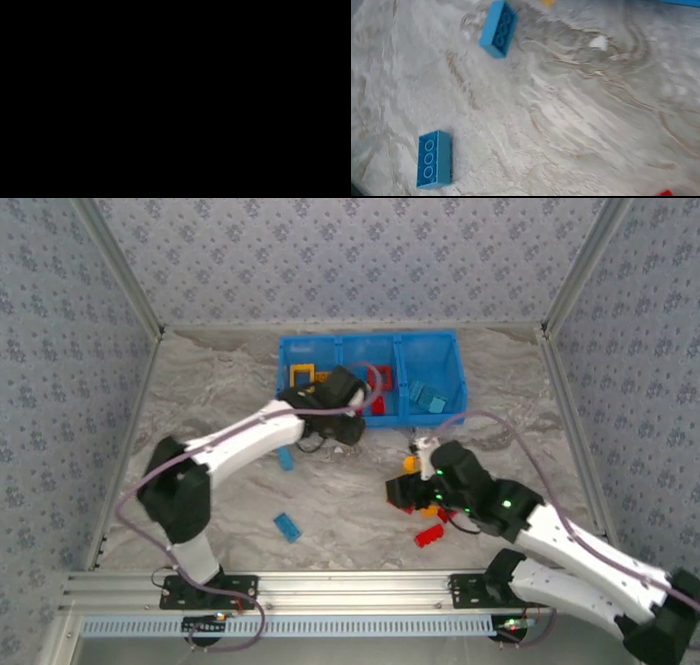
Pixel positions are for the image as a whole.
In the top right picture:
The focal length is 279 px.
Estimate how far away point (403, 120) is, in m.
0.388
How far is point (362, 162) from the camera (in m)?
0.396
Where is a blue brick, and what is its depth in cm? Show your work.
Location: (433, 159)
Edge pixels: (434, 130), (434, 187)
Size in pixels = 187 - 130 = 57 px
Real size: about 6.7 cm
Distance = focal length * real size / size in pixels = 279 * 6.7 / 57 = 32.8 cm
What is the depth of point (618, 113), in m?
0.270
